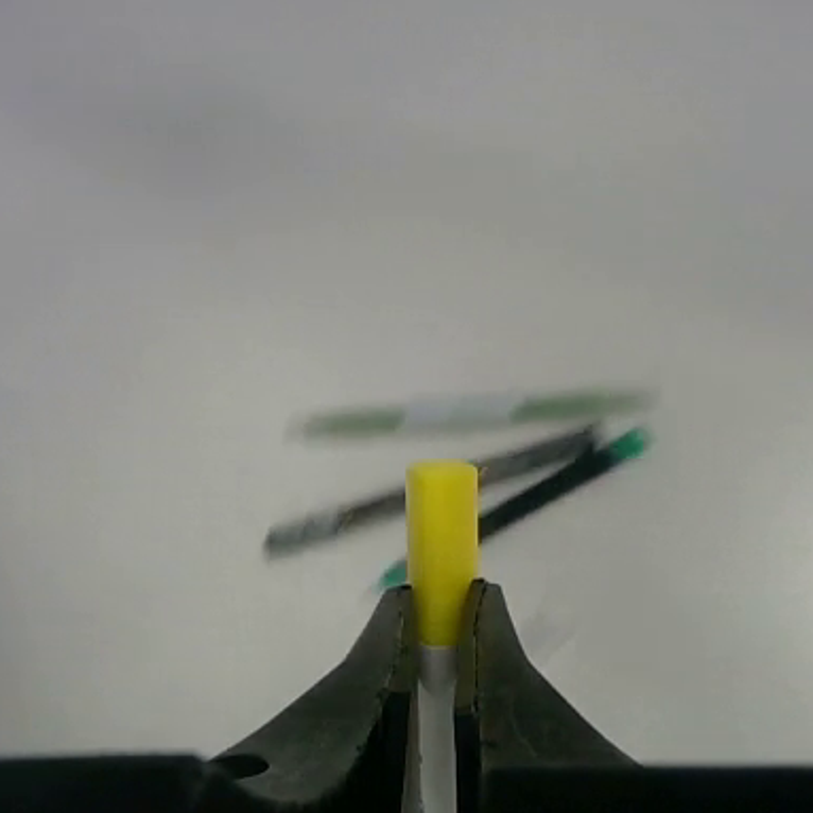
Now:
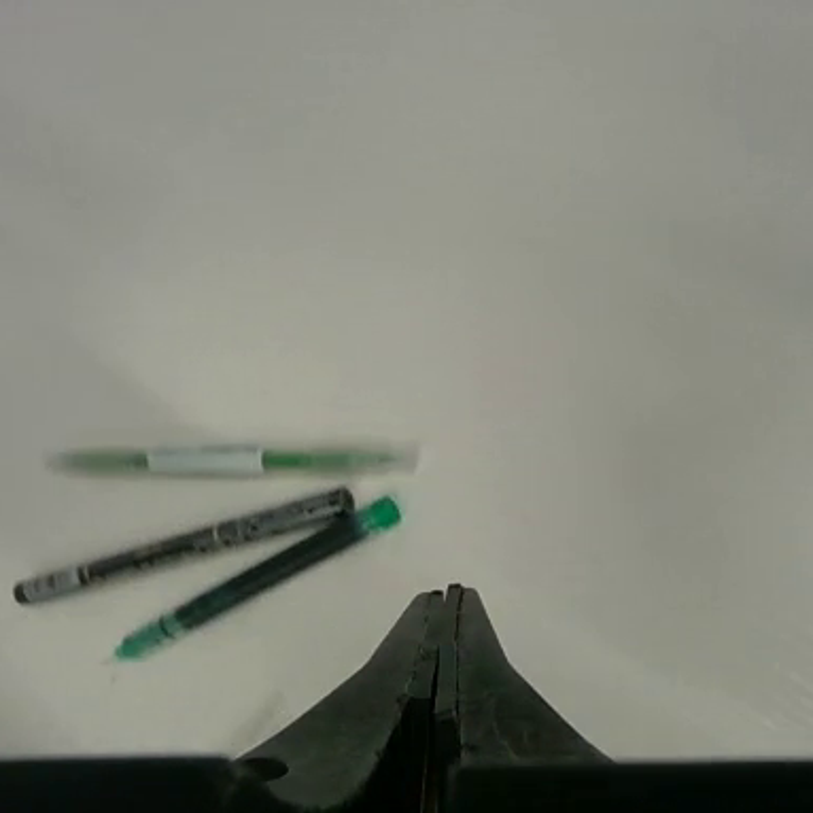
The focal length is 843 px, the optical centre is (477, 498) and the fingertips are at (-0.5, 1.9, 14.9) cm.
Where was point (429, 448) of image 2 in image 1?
[667, 390]
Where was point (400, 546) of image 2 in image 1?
[651, 469]
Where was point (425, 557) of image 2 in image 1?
[676, 474]
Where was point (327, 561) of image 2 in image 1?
[583, 487]
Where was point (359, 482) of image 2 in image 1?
[607, 420]
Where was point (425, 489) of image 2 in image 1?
[673, 419]
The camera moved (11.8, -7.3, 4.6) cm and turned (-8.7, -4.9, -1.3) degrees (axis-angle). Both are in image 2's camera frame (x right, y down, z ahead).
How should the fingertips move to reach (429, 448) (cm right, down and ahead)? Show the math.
Same point in image 1: (667, 390)
Lens distortion: small
Corrected for the turn = (667, 390) rotated by (8.7, 4.9, 1.3) degrees = (756, 257)
Shift in x = 756 - 429 = 327 px
Pixels from centre = 756 - 477 = 279 px
Depth = (focal length * move right - pixels from centre * move ahead) / shift = (843 * 11.8 - 279 * 4.6) / 327 = (9947.4 - 1283.4) / 327 = 8664 / 327 = 26.5 cm
Right of the camera = (x - centre x) * depth / focal length = (429 - 477) * 26.5 / 843 = -1.5 cm
Down from the camera = (y - centre y) * depth / focal length = (448 - 498) * 26.5 / 843 = -1.6 cm
Offset = (right, down, depth) - fingertips = (-1.5, -1.6, 26.5) - (-0.5, 1.9, 14.9) = (-1.0, -3.5, 11.6) cm
Would the fingertips close on that exact spot? no
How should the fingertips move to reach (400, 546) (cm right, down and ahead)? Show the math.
Same point in image 1: (651, 469)
Lens distortion: small
Corrected for the turn = (651, 469) rotated by (8.7, 4.9, 1.3) degrees = (734, 342)
Shift in x = 734 - 400 = 334 px
Pixels from centre = 734 - 477 = 257 px
Depth = (focal length * move right - pixels from centre * move ahead) / shift = (843 * 11.8 - 257 * 4.6) / 334 = (9947.4 - 1182.2) / 334 = 8765.2 / 334 = 26.2 cm
Right of the camera = (x - centre x) * depth / focal length = (400 - 477) * 26.2 / 843 = -2.4 cm
Down from the camera = (y - centre y) * depth / focal length = (546 - 498) * 26.2 / 843 = 1.5 cm
Offset = (right, down, depth) - fingertips = (-2.4, 1.5, 26.2) - (-0.5, 1.9, 14.9) = (-1.9, -0.4, 11.3) cm
Would the fingertips close on that exact spot? no
